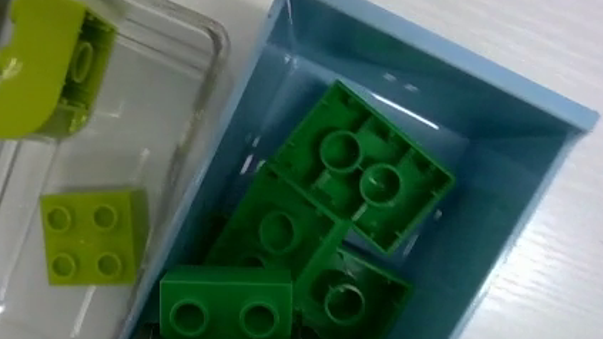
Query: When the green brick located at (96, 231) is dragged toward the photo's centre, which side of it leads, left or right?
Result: right
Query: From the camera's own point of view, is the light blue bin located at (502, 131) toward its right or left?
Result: right
